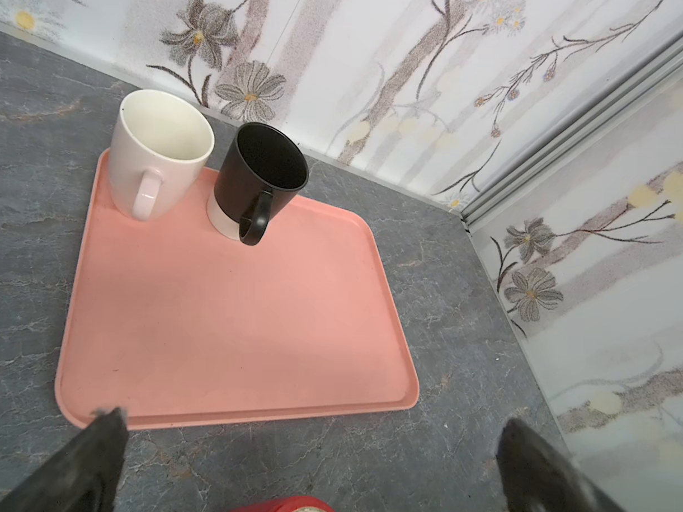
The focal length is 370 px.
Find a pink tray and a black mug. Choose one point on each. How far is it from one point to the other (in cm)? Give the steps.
Pink tray: pixel (214, 332), depth ≈ 35.7 cm
Black mug: pixel (248, 183), depth ≈ 36.6 cm
Offset in the image plane ≈ 13.7 cm
Depth offset = 36.6 - 35.7 = 0.9 cm
Total distance = sqrt(offset in the image plane^2 + depth offset^2) = sqrt(13.7^2 + 0.9^2) = 13.7 cm
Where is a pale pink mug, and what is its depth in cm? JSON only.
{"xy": [161, 136], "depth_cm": 36.3}
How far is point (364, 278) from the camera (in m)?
0.527
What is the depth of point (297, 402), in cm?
36.6
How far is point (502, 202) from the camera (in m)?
0.853
